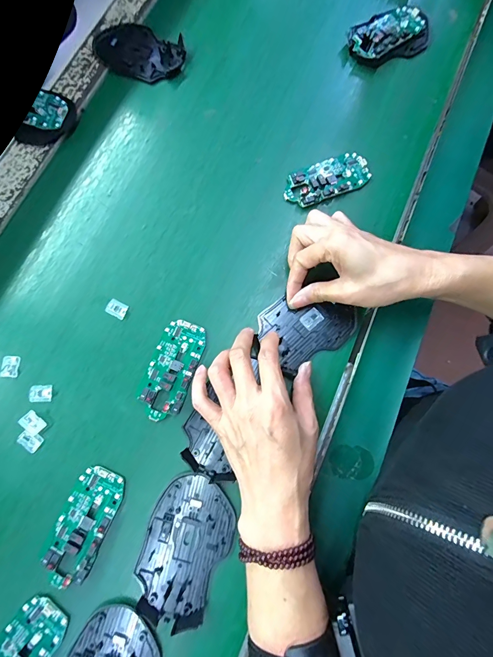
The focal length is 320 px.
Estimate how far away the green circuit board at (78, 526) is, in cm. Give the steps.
Endpoints: (108, 469), (55, 587)
True size ≈ 11.5 cm
Size in pixels = √((108 − 55)² + (587 − 469)²) = 129 px
Depth = focal length × true size ÷ size in pixels = 320 × 11.5 ÷ 129 = 28.5 cm
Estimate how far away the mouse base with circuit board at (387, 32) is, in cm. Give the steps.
Endpoints: (348, 49), (428, 25)
True size ≈ 11.0 cm
Size in pixels = √((428 − 348)² + (49 − 25)²) = 84 px
Depth = focal length × true size ÷ size in pixels = 320 × 11.0 ÷ 84 = 41.9 cm
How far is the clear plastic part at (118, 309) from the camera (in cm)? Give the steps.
Endpoints: (107, 304), (126, 314)
True size ≈ 2.2 cm
Size in pixels = √((126 − 107)² + (314 − 304)²) = 21 px
Depth = focal length × true size ÷ size in pixels = 320 × 2.2 ÷ 21 = 33.5 cm
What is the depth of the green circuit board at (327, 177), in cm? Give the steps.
Endpoints: (283, 196), (367, 165)
True size ≈ 10.3 cm
Size in pixels = √((367 − 283)² + (196 − 165)²) = 90 px
Depth = focal length × true size ÷ size in pixels = 320 × 10.3 ÷ 90 = 36.6 cm
